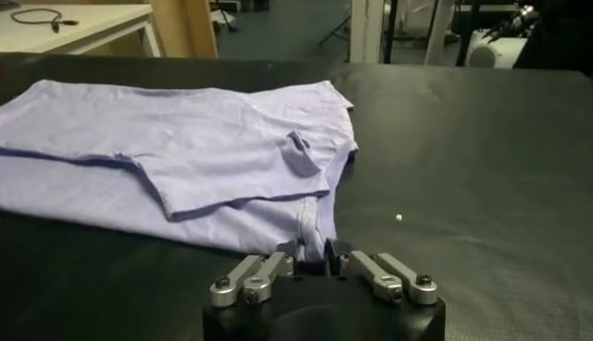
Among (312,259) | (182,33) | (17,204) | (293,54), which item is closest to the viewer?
(312,259)

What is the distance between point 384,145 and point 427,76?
0.729ft

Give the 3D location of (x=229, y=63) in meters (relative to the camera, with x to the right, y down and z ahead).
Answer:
(-0.135, -0.218, 0.594)

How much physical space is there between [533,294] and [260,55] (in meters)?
3.28

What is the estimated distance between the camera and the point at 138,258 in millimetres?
254

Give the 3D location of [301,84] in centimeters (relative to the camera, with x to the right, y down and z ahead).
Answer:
(0.5, -15.0, 50.4)

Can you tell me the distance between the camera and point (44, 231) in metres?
0.28

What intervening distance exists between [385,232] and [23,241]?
32.5cm

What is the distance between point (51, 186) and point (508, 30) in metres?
2.26

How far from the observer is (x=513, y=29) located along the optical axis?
1755 millimetres

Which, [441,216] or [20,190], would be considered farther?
[20,190]

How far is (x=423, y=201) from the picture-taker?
28.9cm

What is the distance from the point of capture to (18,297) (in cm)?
23.1

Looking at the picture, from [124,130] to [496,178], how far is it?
0.45 meters

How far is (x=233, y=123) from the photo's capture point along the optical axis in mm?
396

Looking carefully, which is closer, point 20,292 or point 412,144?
point 20,292

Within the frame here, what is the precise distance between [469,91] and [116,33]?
1110mm

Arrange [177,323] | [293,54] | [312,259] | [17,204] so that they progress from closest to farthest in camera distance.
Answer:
[177,323] → [312,259] → [17,204] → [293,54]

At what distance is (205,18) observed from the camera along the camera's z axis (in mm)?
2036

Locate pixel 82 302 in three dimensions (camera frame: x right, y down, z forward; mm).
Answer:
(-161, 95, 226)

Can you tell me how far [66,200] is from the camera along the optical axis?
11.87 inches

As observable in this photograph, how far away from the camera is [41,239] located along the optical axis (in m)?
0.27

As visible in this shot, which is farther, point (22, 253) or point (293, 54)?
point (293, 54)
